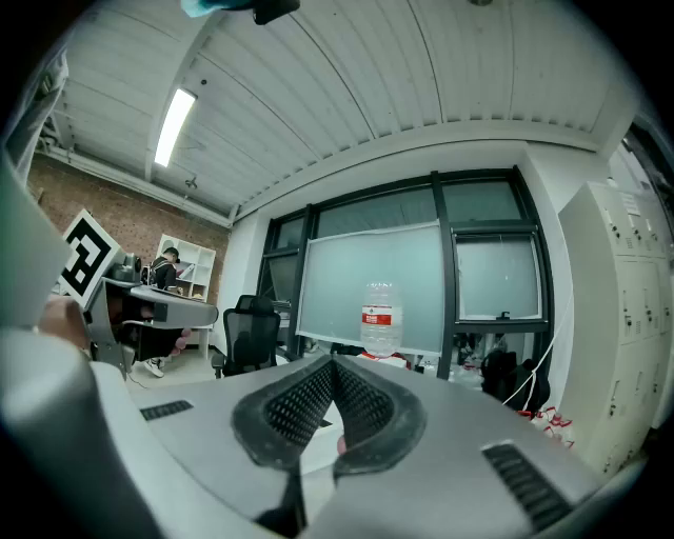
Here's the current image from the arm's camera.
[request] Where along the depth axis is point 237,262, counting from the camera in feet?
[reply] That's 7.7 feet.
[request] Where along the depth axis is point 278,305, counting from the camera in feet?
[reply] The camera is 6.8 feet from point 278,305.
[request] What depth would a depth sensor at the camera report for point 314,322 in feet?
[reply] The depth is 5.8 feet.
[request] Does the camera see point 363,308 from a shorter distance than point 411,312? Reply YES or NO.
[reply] YES.
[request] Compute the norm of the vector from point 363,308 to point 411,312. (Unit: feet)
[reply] The distance is about 2.1 feet.
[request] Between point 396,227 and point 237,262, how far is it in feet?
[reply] I'd say 7.8 feet.
